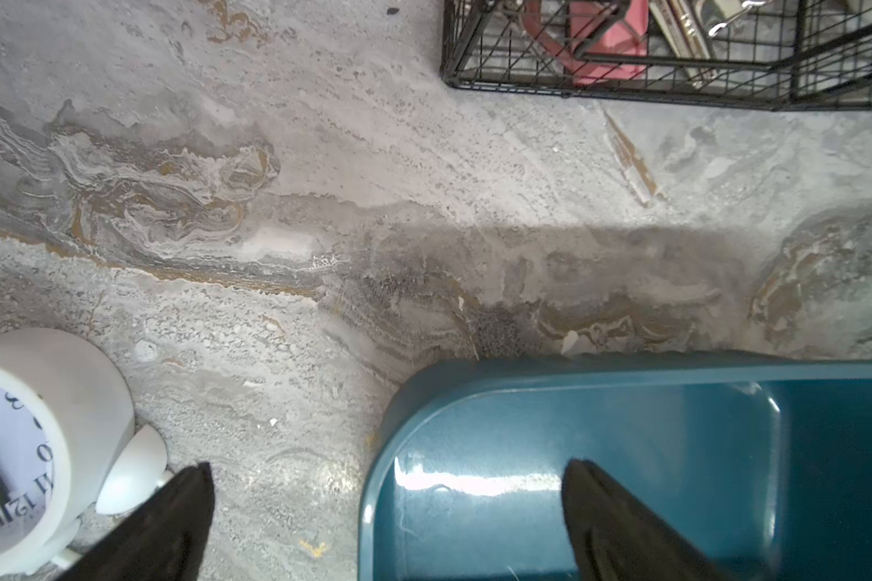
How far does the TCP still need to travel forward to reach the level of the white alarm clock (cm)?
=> 4.2
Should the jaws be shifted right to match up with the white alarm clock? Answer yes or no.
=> no
